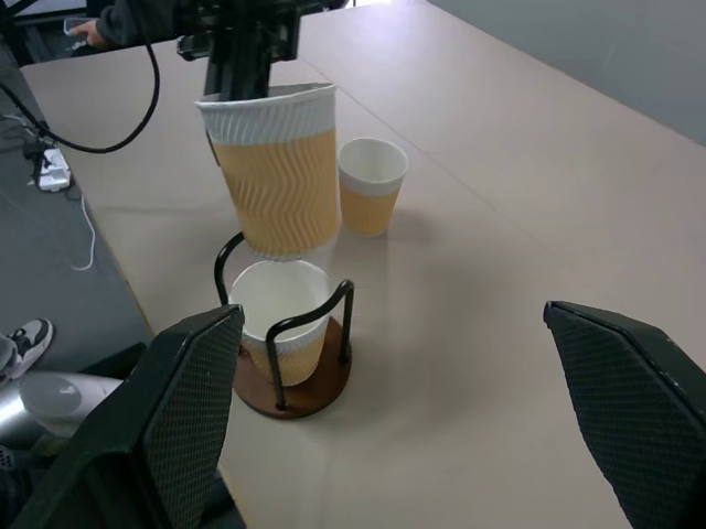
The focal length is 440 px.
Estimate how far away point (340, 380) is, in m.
0.336
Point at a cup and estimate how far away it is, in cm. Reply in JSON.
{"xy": [371, 164], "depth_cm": 44.9}
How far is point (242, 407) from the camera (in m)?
0.331
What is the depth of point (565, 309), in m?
0.098
